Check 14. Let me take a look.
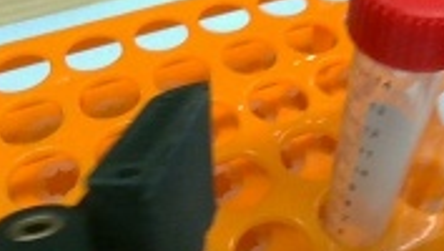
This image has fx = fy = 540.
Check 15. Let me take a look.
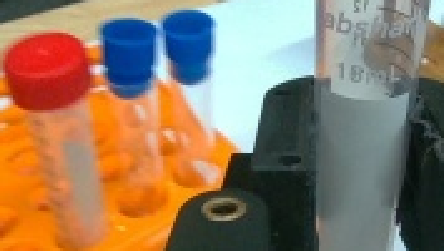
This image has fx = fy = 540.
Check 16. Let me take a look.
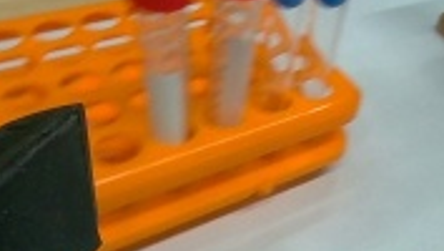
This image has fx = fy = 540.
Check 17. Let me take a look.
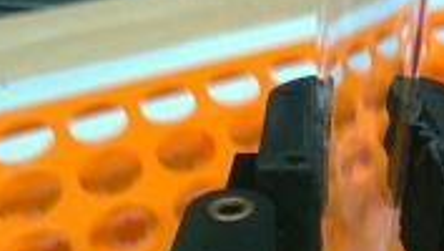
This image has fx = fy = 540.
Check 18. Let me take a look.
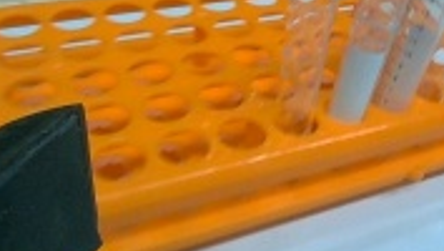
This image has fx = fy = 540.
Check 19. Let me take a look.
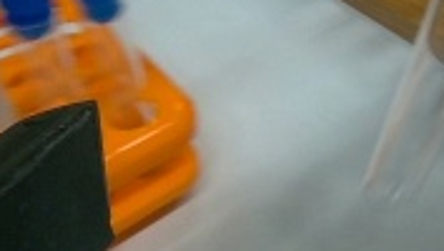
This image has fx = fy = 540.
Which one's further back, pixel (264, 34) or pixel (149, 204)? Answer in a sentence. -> The more distant is pixel (264, 34).
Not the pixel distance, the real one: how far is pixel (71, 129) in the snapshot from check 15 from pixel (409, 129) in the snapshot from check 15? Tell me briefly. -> Roughly 0.101 m.
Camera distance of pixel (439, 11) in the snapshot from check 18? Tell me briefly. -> Roughly 0.181 m.
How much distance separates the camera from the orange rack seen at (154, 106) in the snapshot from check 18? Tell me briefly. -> Roughly 0.217 m.
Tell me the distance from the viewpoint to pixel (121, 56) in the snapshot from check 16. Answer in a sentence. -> I'd estimate 0.258 m.
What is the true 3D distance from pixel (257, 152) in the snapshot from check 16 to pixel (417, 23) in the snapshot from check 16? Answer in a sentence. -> The distance is about 0.221 m.
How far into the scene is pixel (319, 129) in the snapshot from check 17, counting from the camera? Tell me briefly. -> Roughly 0.080 m.
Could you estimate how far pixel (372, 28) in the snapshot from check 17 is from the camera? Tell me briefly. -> About 0.067 m from the camera.
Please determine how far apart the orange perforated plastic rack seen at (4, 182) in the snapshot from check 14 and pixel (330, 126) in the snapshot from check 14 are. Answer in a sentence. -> It comes to 0.088 m.
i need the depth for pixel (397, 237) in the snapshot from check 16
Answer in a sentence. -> Pixel (397, 237) in the snapshot from check 16 sits about 0.241 m away.
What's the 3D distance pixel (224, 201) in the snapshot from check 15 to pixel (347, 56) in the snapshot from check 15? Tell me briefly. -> About 0.025 m, straight-line.
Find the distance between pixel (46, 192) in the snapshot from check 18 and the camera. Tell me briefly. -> Looks like 0.077 m.
